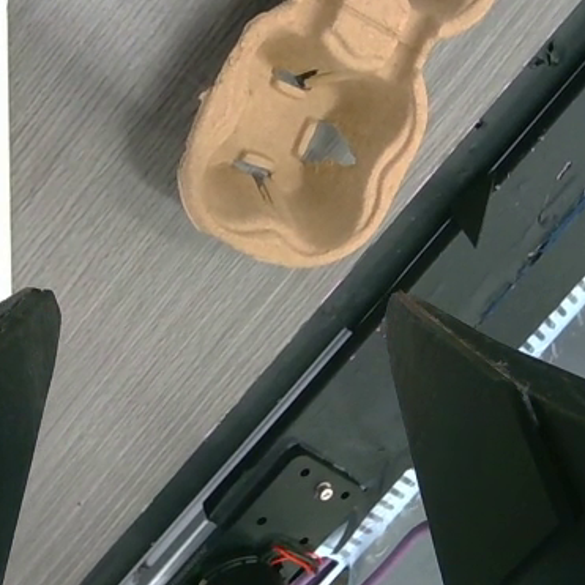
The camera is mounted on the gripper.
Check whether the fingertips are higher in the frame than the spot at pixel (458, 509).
yes
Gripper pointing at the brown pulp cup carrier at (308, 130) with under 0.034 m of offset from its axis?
no
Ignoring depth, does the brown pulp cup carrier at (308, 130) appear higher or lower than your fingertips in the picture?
higher
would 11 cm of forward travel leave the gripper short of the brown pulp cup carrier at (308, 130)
yes
